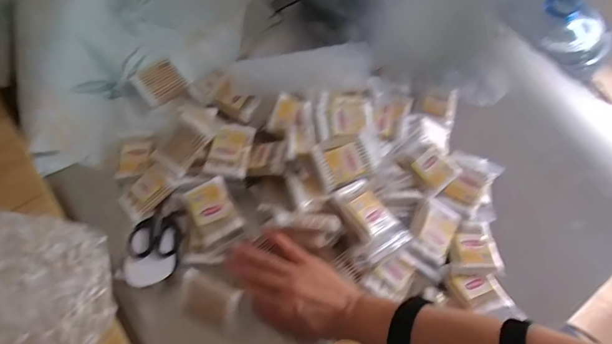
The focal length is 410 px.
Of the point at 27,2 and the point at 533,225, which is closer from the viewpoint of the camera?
the point at 27,2

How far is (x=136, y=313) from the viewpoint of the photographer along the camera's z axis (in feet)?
1.736

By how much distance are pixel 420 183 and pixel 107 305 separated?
386mm

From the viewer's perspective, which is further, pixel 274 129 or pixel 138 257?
pixel 274 129

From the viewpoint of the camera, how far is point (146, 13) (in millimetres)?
602

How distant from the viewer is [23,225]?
40.0cm

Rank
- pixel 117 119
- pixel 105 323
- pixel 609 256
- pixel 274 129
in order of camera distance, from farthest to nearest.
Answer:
pixel 609 256, pixel 117 119, pixel 274 129, pixel 105 323

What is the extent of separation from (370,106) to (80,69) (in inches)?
15.67

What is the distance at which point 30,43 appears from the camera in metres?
0.523

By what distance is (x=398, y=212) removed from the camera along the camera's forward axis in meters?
0.521

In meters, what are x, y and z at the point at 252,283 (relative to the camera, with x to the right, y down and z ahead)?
(-0.057, 0.119, 0.442)

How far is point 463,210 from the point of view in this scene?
0.520 metres

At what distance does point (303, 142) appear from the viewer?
50.7 centimetres

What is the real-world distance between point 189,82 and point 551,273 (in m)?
1.207

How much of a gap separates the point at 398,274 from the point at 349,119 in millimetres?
195

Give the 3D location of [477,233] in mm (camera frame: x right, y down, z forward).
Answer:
(214, 77, 518)

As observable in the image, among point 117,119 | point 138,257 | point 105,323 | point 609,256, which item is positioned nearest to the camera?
point 105,323

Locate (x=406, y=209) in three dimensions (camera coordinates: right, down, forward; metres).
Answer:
(0.127, 0.047, 0.521)

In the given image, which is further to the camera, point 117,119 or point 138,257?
point 117,119

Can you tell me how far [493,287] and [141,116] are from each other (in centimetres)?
52.1

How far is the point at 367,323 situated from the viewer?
394 millimetres

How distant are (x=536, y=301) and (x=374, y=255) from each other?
113.0cm

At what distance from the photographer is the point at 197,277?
475 millimetres
